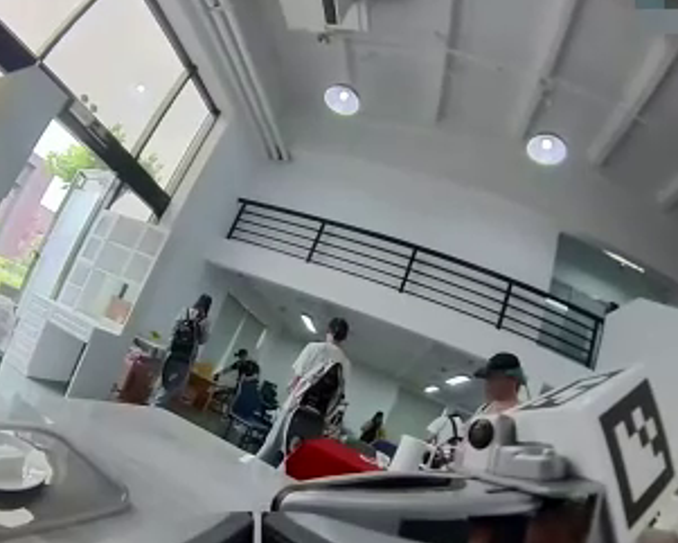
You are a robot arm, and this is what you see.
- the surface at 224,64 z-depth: 4.55 m
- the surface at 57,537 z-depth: 0.21 m
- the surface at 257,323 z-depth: 7.16 m
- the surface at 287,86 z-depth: 6.12 m
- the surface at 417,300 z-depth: 5.01 m
